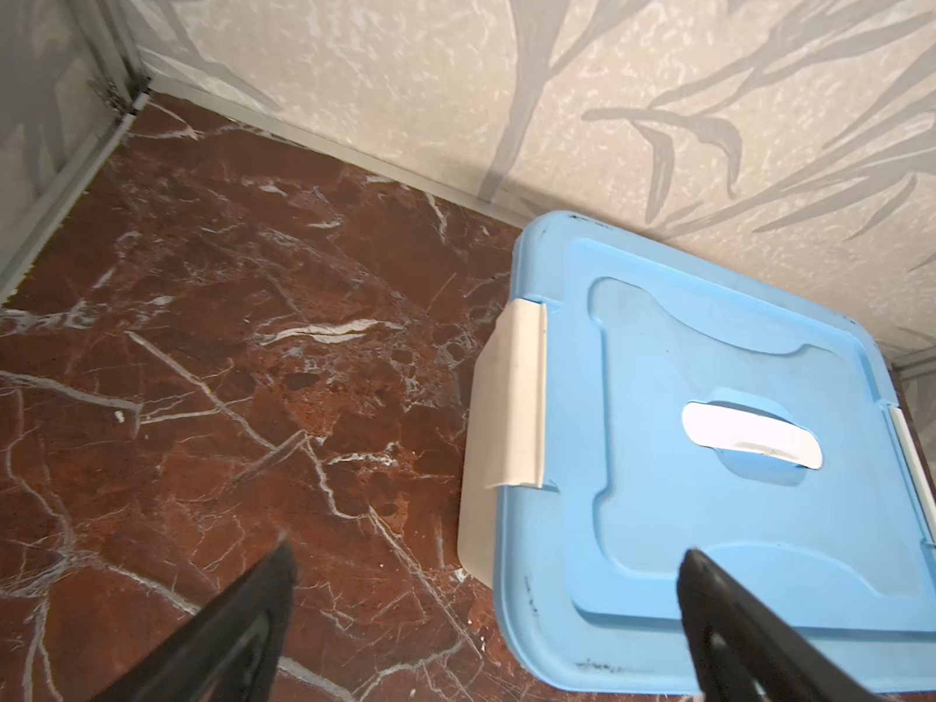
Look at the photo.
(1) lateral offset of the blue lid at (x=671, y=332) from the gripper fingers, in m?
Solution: Roughly 0.124 meters to the right for the blue lid at (x=671, y=332).
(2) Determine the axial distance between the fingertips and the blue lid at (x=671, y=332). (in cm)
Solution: It's 16.9 centimeters.
